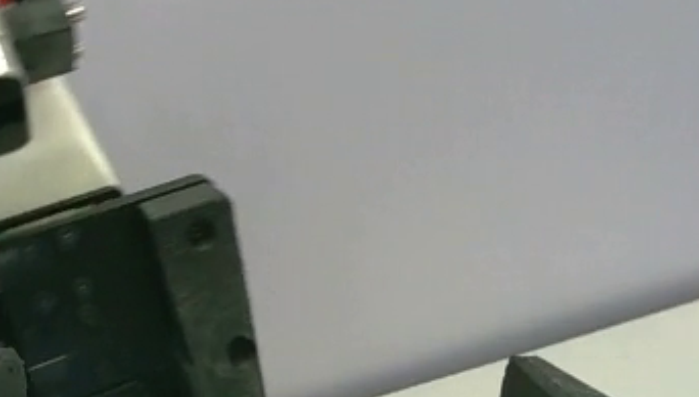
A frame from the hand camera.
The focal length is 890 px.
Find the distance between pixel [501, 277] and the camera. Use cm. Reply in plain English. Measured from the camera, pixel [501, 277] is 88.6 cm away.
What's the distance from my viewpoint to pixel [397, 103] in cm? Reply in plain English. The distance between the lens and pixel [397, 103] is 73.1 cm.
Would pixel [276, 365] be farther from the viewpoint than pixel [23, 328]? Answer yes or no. yes
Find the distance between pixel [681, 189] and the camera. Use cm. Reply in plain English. The scene depth at pixel [681, 189] is 90.9 cm.
